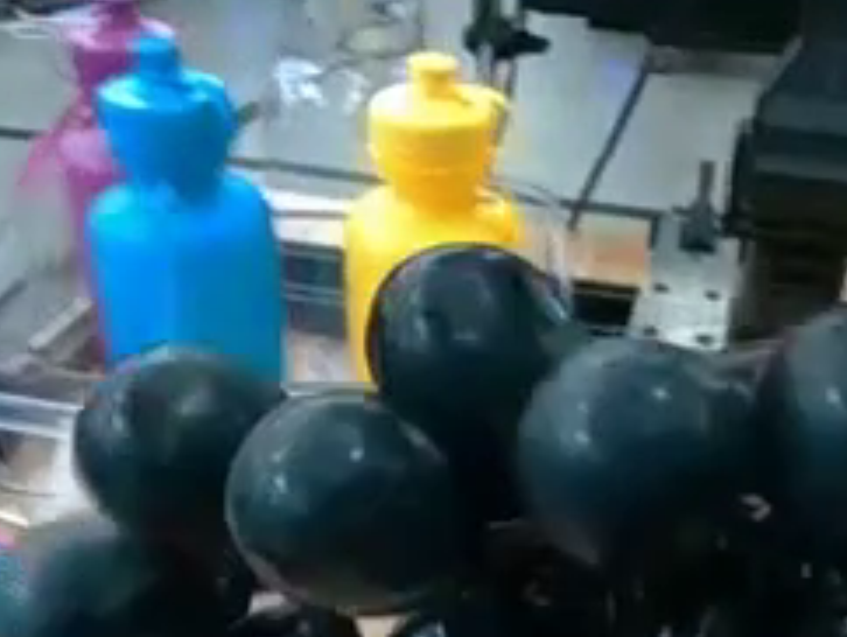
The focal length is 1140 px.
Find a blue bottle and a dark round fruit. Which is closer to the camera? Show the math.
Blue bottle: at (187, 253), depth ≈ 43.3 cm
Dark round fruit: at (348, 526), depth ≈ 10.6 cm
Compare the depths: 10.6 < 43.3
Closer: dark round fruit
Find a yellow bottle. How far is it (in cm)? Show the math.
Location: (435, 204)
Edges: (348, 217), (516, 217)
Apparent size = 516 - 348 = 168 px
Physical size ≈ 6.6 cm
Depth = focal length × physical size / apparent size = 1140 × 6.6 / 168 = 44.8 cm
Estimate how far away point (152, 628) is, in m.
0.12
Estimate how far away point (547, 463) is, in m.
0.10
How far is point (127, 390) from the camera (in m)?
0.12
